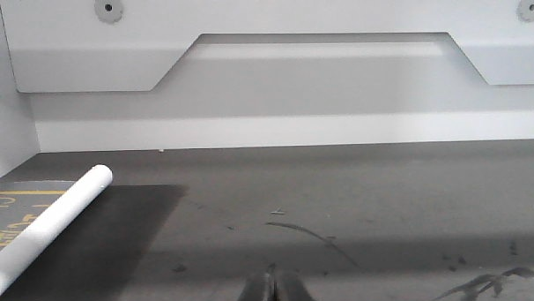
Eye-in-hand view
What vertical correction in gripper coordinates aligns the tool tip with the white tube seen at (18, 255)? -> 5.6 in down
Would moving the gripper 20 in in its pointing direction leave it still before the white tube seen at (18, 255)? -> No
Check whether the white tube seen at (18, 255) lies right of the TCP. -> No
